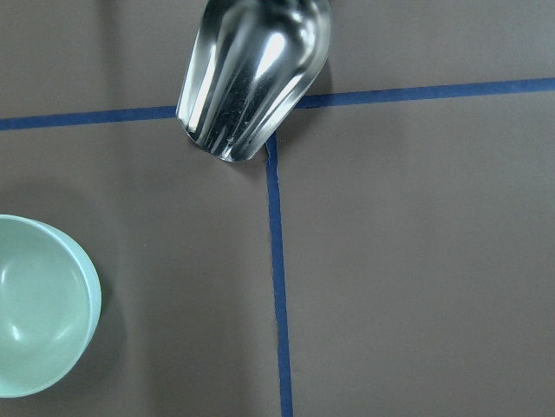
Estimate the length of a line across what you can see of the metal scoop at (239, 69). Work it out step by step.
Physical span ≈ 9.3 cm
Edge pixels: (192, 56), (307, 89)
Apparent span = √((307 - 192)² + (89 - 56)²) = 120 px
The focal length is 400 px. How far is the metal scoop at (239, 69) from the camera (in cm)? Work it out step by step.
Distance = focal length · physical span / apparent span = 400 · 9.3 / 120 = 31.0 cm
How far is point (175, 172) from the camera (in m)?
0.342
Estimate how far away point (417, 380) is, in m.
0.340
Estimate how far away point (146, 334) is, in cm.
35.0
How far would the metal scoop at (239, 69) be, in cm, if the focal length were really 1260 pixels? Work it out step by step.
Distance = focal length · physical span / apparent span = 1260 · 9.3 / 120 = 97.7 cm
